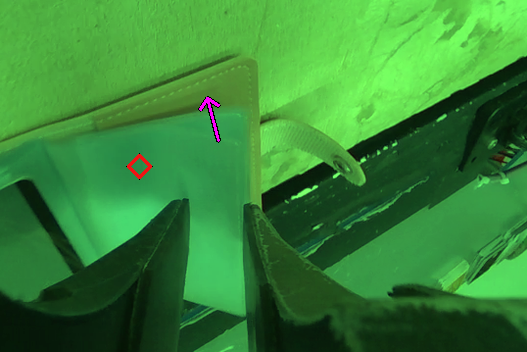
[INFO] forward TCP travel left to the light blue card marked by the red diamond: 6 mm
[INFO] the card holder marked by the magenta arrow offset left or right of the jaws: 3 mm to the left
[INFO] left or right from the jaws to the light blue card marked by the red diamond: left
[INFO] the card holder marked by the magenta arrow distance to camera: 152 mm
